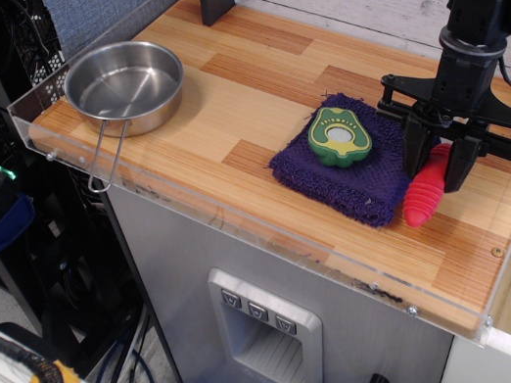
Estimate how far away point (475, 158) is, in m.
0.386
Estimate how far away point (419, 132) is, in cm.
39.6
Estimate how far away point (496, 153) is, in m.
0.387
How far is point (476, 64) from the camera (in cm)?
35.6
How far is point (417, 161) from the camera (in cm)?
40.9
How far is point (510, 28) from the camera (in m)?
0.341
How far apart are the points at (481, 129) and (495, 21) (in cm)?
7.6
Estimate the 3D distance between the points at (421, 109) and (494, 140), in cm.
5.1
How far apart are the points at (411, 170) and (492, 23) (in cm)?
12.2
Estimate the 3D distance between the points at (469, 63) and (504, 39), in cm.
2.7
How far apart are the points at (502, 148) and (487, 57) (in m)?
0.068
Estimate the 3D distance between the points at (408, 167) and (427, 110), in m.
0.045
